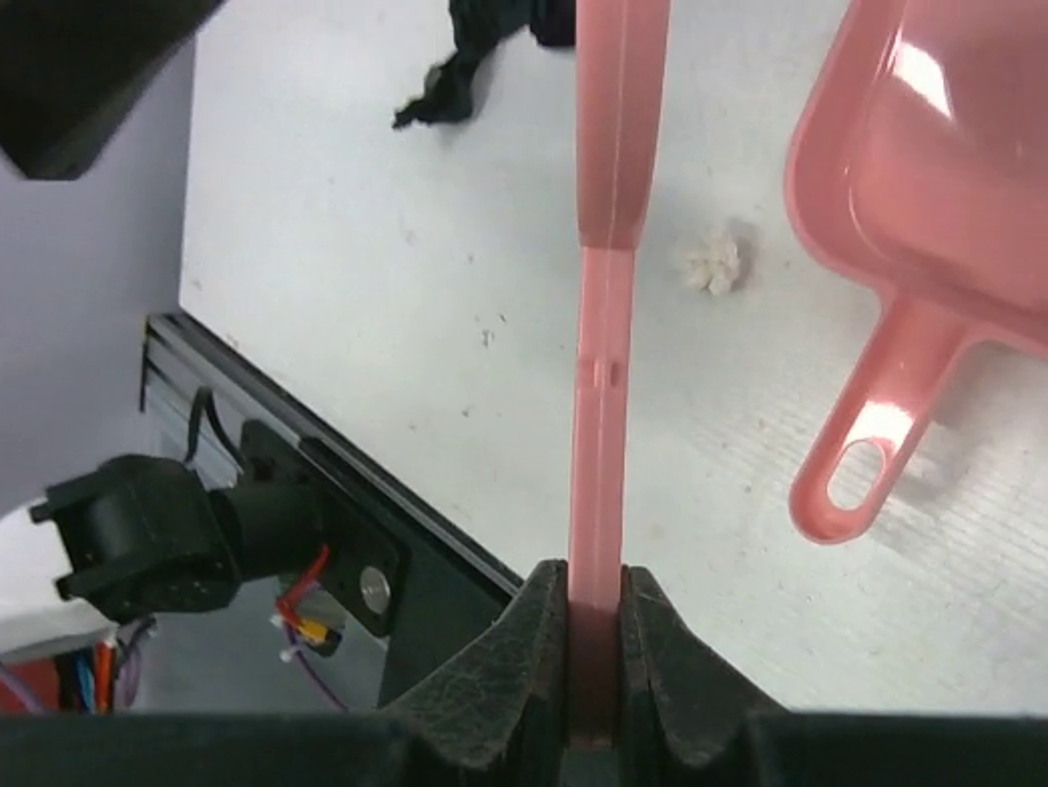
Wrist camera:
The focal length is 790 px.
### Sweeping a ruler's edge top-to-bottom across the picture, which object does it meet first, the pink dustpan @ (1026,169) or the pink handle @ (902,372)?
the pink dustpan

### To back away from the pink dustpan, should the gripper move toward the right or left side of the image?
left

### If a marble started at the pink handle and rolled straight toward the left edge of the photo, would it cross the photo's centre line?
yes

